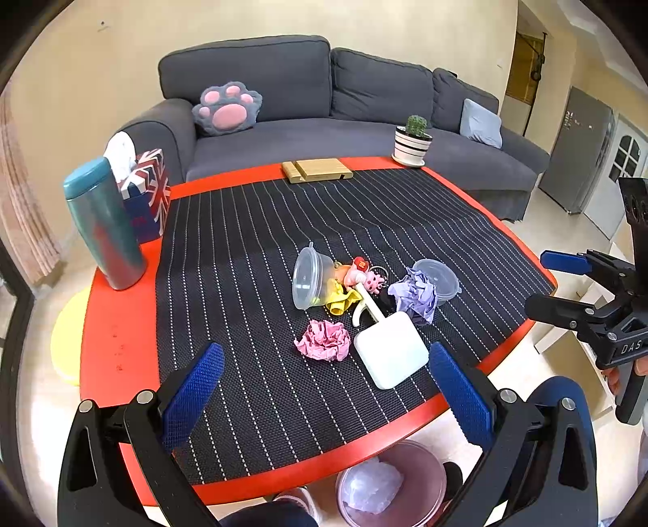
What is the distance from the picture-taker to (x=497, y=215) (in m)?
1.297

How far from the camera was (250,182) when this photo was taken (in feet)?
1.419

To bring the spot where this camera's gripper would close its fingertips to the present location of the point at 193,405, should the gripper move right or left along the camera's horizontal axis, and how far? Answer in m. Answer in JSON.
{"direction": "left", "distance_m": 0.050}

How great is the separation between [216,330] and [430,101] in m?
1.562

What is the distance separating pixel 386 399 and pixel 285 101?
3.847ft

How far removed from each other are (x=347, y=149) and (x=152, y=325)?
695mm

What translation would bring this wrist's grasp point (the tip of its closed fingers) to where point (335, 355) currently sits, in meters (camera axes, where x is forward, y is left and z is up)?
(0.066, -0.007, -0.031)

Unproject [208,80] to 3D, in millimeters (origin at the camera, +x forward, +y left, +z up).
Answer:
(695, 480, 791)

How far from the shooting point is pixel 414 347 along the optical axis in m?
0.203

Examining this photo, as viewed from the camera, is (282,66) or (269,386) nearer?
(269,386)

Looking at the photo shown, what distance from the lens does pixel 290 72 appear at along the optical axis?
32.37 inches

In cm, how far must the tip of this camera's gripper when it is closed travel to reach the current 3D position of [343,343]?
7.0

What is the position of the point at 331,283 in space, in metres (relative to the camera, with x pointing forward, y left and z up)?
(0.231, -0.004, -0.008)

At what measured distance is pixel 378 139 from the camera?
0.836 metres

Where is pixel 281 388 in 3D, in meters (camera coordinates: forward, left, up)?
(0.192, 0.038, -0.095)

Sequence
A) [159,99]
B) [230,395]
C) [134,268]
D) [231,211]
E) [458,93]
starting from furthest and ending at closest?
[458,93], [159,99], [231,211], [134,268], [230,395]

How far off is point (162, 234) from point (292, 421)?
0.319 metres

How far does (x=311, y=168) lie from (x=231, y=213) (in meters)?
0.193

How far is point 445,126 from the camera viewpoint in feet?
4.002

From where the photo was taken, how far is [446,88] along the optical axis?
1053 mm

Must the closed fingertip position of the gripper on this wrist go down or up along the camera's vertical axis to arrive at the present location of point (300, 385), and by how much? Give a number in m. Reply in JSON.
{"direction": "down", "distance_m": 0.059}

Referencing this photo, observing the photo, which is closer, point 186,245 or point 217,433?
point 217,433

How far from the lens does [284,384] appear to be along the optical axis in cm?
19.5

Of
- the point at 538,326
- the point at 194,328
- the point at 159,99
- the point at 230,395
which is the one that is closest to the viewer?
the point at 230,395

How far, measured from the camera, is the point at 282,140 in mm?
730

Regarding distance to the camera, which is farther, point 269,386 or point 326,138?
point 326,138

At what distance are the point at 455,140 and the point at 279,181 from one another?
1126mm
